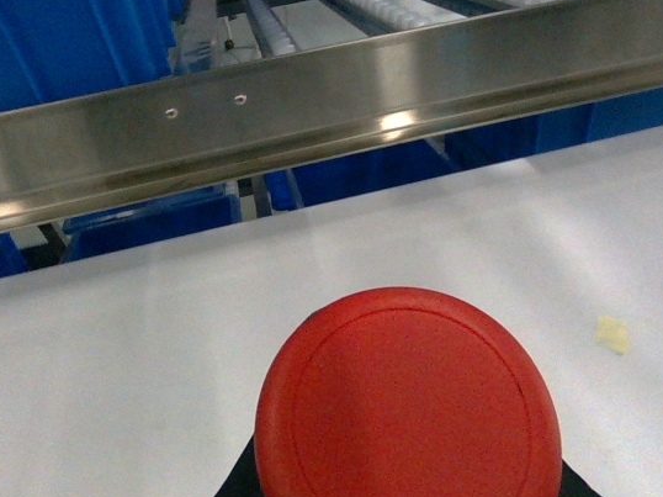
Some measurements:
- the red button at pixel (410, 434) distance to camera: 6.3 centimeters
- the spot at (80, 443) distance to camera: 36.7 centimeters
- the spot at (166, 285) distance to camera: 47.7 centimeters
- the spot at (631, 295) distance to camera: 41.6 centimeters
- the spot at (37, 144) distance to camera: 39.0 centimeters
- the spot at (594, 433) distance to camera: 33.2 centimeters
